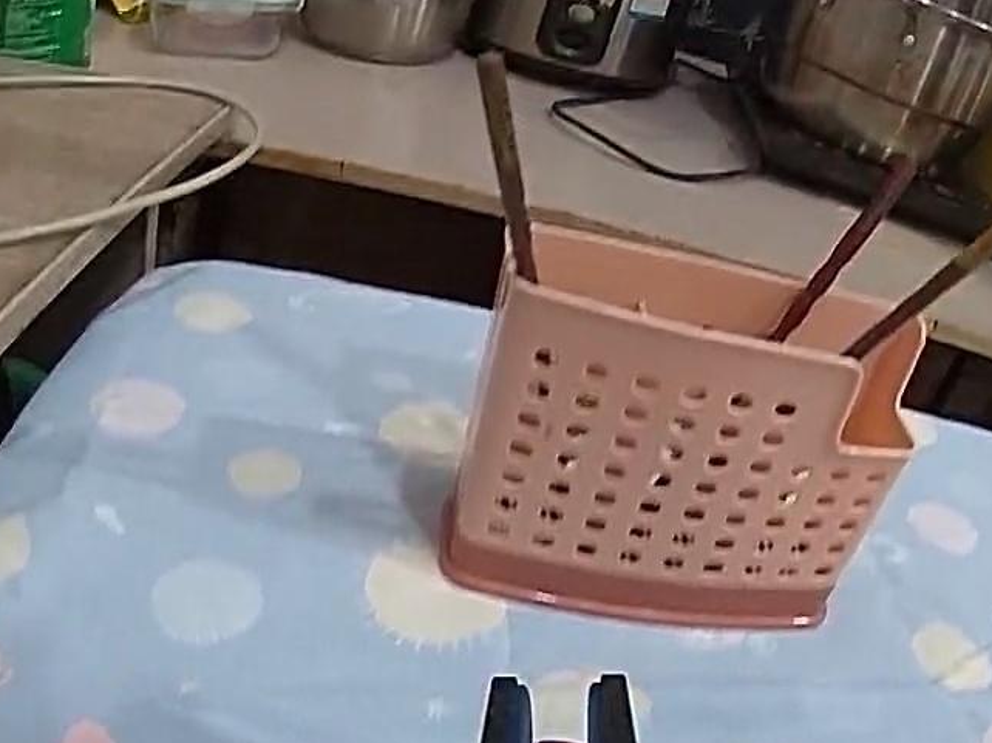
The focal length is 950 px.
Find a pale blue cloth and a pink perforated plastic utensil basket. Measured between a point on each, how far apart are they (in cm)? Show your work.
Pale blue cloth: at (155, 683), depth ≈ 33.0 cm
Pink perforated plastic utensil basket: at (652, 467), depth ≈ 37.8 cm
Offset across the image ≈ 20.7 cm
Depth offset = 37.8 - 33.0 = 4.8 cm
Distance = sqrt(offset across the image^2 + depth offset^2) = sqrt(20.7^2 + 4.8^2) = 21.2 cm
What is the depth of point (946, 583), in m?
0.50
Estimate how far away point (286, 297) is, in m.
0.57
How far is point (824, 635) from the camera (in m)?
0.44
